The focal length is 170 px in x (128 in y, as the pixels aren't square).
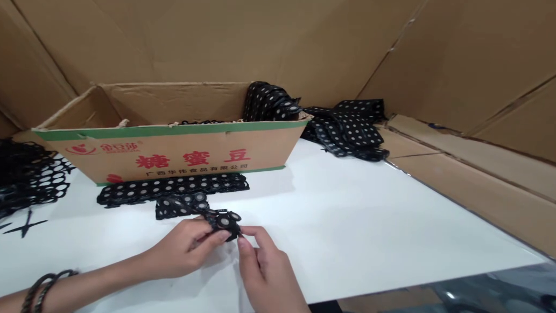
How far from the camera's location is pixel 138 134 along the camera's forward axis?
19.8 centimetres

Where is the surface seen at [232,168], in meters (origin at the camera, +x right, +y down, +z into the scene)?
(-0.091, 0.033, 0.338)

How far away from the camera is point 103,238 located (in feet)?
0.588

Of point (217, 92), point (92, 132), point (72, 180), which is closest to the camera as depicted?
point (92, 132)

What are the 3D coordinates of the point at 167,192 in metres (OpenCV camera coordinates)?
(-0.197, 0.088, 0.265)

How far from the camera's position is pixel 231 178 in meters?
0.335

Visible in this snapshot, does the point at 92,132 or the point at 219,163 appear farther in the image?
the point at 219,163

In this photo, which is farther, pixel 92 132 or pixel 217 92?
pixel 217 92

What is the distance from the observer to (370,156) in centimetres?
51.2

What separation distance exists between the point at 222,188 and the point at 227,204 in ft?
0.139

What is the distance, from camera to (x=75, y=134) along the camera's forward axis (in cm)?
15.9

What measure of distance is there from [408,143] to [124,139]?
71.5 centimetres

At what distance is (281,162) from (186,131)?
23.1 centimetres

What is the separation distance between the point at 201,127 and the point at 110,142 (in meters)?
0.139

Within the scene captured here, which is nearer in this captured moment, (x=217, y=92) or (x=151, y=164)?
(x=151, y=164)

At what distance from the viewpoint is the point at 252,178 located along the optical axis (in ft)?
1.203

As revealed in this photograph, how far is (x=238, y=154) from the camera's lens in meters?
0.309

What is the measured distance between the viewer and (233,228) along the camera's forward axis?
0.661ft

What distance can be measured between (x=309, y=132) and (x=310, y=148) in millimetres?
72

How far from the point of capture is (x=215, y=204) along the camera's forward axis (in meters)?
0.285

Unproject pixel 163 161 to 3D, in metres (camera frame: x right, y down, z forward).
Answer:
(-0.195, 0.010, 0.254)

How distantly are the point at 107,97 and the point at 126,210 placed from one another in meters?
0.382

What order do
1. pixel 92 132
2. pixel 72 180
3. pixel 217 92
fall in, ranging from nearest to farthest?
1. pixel 92 132
2. pixel 72 180
3. pixel 217 92
